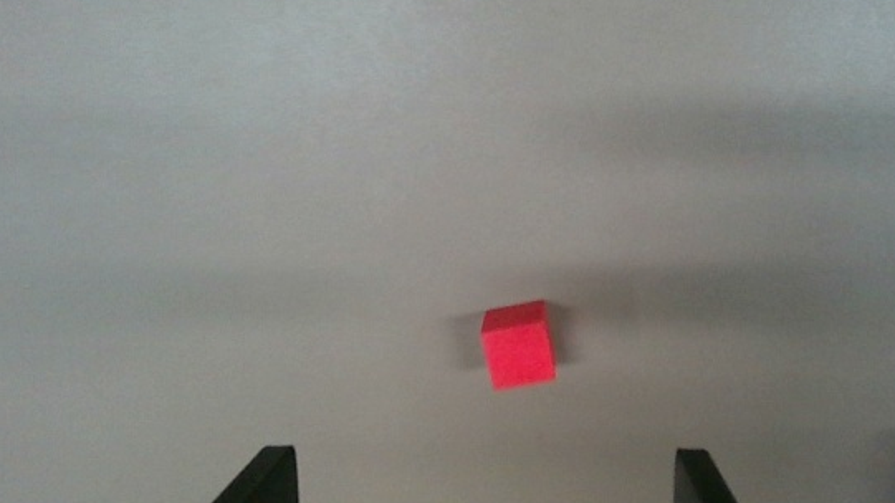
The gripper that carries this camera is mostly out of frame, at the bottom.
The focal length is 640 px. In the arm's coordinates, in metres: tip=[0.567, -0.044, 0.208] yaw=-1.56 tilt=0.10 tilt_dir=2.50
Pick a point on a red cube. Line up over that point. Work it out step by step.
Red cube: pixel (516, 340)
Spot straight below the gripper: (528, 312)
Gap right in the image ~ -0.006 m
Gap up in the image ~ -0.013 m
Image right, in the arm's axes = (cos(yaw), sin(yaw)) = (cos(-1.56), sin(-1.56)) = (0.011, -1.000)
Image up, in the arm's axes = (-sin(yaw), cos(yaw)) = (1.000, 0.011)
Move = gap right * image right + gap up * image up = -0.006 * (0.011, -1.000) + (-0.013) * (1.000, 0.011) = (-0.013, 0.006) m
Target = tip + move = (0.567, -0.044) + (-0.013, 0.006) = (0.554, -0.038) m
Length of the move = sqrt((-0.013)**2 + 0.006**2) = 0.014 m
Lined up to begin with (within 0.02 m)? 0.014 < 0.02, so yes
